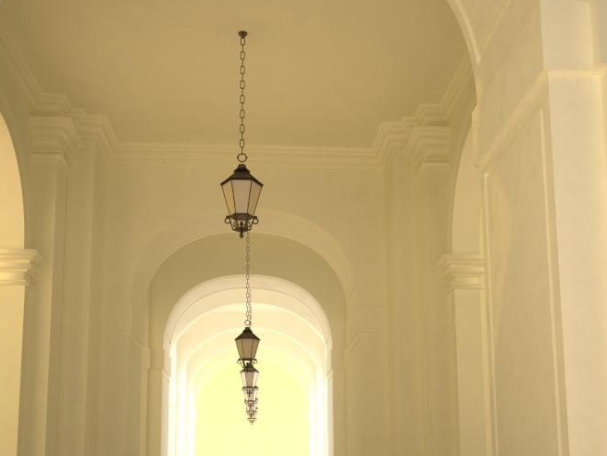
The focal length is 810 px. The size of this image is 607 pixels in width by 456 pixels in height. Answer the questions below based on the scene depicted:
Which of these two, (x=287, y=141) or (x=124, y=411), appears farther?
(x=287, y=141)

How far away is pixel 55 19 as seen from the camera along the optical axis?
993 centimetres

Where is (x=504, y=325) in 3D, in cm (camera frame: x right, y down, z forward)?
(132, 64, 526)

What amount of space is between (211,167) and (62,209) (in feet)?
8.91

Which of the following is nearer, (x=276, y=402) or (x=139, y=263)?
(x=139, y=263)

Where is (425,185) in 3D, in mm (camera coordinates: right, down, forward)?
(1754, -593, 11840)

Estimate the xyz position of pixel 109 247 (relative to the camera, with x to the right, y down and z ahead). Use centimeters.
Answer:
(-306, 33, 1297)

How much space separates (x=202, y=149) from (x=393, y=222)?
335 cm

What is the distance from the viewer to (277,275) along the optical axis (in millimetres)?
17616

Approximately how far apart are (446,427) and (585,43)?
704 centimetres

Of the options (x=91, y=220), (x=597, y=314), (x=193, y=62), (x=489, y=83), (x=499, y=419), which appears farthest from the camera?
(x=91, y=220)

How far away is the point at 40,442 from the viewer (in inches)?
407

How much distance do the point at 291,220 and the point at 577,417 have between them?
9.73 metres

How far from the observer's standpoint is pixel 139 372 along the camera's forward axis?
44.5 feet

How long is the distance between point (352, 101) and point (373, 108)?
40cm

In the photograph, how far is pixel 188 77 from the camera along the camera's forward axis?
36.9 ft

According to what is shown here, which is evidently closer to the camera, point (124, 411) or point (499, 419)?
point (499, 419)

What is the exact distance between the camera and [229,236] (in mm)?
17786

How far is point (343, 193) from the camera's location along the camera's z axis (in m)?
13.5

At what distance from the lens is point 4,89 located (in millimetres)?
10102

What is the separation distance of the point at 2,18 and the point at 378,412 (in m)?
7.47

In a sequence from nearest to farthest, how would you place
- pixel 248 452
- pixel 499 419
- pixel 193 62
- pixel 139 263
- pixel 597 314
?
pixel 597 314 < pixel 499 419 < pixel 193 62 < pixel 139 263 < pixel 248 452

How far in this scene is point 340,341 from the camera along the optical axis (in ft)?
56.6
